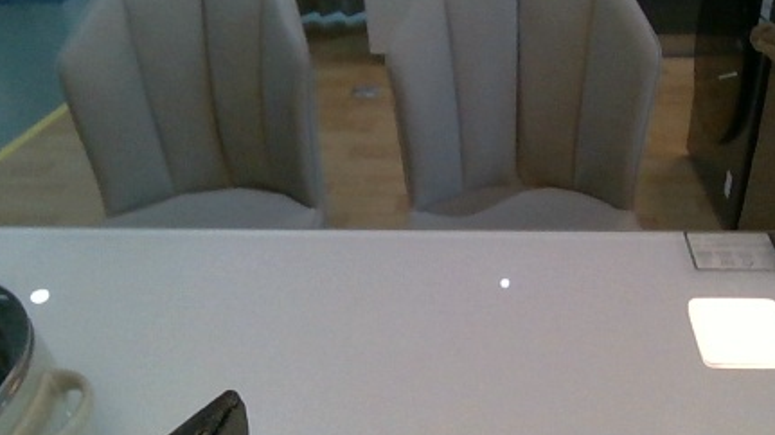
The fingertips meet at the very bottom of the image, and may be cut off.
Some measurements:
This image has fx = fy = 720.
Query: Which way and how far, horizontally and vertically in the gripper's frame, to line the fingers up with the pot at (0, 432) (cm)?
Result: left by 26.6 centimetres / down by 19.9 centimetres
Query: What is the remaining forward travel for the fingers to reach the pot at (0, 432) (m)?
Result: 0.206 metres
